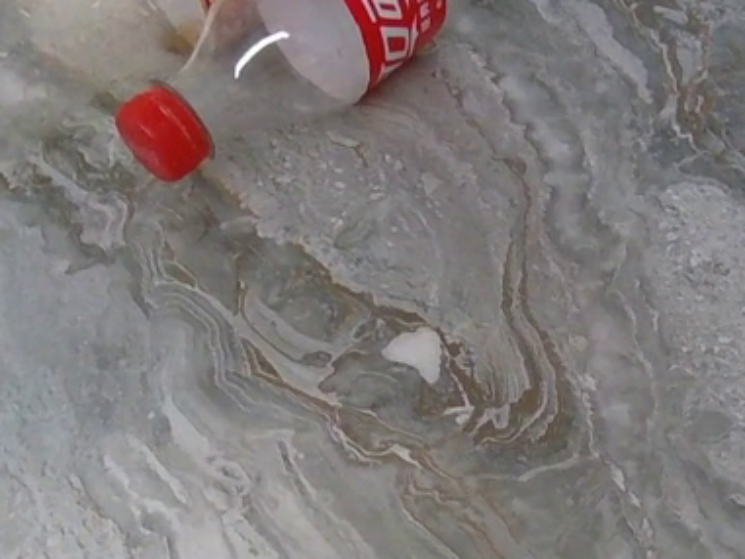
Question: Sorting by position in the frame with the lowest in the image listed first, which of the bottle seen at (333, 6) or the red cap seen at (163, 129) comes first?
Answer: The red cap

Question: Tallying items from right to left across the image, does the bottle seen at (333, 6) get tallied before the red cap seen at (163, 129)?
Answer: Yes

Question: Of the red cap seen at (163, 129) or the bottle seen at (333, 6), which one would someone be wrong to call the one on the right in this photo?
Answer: The red cap

